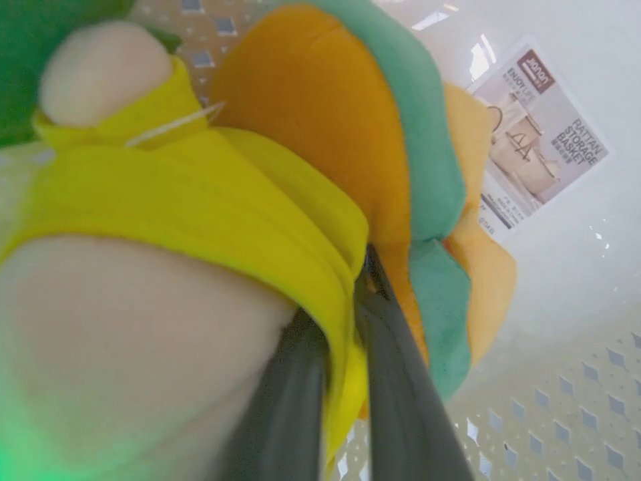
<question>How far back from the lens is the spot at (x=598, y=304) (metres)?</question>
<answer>Roughly 0.143 metres from the viewpoint.</answer>
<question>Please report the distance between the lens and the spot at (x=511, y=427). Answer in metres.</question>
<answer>That's 0.145 metres.</answer>
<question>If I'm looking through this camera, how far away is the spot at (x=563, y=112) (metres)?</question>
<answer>0.123 metres or so.</answer>
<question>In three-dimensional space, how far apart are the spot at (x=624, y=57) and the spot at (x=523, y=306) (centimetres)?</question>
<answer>Somewhere around 11.9 centimetres.</answer>
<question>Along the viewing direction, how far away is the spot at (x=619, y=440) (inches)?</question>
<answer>The depth is 4.3 inches.</answer>
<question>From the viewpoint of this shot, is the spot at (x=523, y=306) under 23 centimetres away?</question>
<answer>Yep.</answer>
